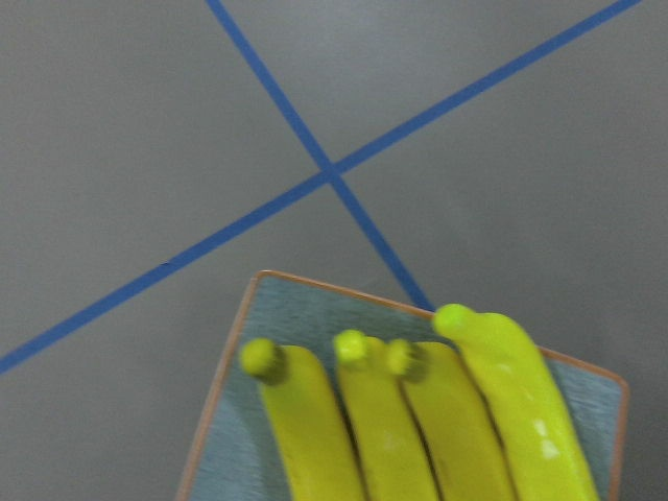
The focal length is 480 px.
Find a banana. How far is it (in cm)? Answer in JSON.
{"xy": [303, 409], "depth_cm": 22.2}
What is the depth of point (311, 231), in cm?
34.1
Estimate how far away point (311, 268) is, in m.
0.334
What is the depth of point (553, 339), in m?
0.323
